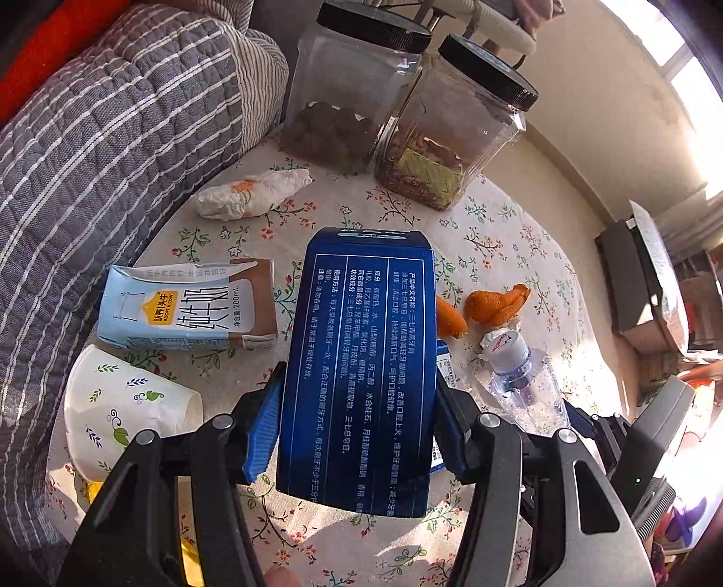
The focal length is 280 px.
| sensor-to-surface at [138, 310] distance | 13.0 centimeters. |
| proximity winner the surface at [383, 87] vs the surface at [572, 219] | The surface at [383, 87]. |
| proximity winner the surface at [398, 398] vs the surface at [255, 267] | The surface at [398, 398]. |
